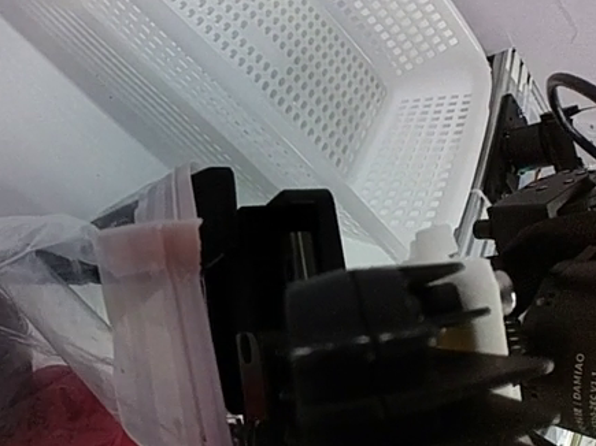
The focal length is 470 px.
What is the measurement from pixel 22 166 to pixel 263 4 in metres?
0.252

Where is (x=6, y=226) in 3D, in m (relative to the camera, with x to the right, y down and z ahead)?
(-0.170, 0.004, 0.237)

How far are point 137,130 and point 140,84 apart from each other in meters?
0.035

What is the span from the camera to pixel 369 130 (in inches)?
17.66

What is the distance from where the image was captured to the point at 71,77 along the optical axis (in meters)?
0.276

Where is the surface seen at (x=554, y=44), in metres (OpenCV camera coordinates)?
(0.408, -0.270, 0.622)

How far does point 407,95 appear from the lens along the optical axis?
18.37 inches

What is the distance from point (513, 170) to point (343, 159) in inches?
12.80

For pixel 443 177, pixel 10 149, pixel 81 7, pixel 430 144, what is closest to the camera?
pixel 10 149

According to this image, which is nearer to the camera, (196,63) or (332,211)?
(332,211)

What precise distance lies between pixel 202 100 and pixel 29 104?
12.1 cm

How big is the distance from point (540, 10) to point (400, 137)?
38.8 cm

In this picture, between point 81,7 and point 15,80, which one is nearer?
point 15,80

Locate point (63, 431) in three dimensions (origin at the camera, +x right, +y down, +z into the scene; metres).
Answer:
(-0.131, 0.122, 0.226)

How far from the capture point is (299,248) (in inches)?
5.12

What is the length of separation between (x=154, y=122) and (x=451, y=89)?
290mm

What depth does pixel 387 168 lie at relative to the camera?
16.29 inches

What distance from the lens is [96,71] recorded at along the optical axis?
28.7cm

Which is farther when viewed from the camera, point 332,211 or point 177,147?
point 177,147

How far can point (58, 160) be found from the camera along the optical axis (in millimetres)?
267

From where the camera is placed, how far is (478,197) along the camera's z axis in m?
0.564

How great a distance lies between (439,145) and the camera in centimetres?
40.3

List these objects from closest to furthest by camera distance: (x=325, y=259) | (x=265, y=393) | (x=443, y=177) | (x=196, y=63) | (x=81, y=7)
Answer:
(x=265, y=393)
(x=325, y=259)
(x=196, y=63)
(x=81, y=7)
(x=443, y=177)
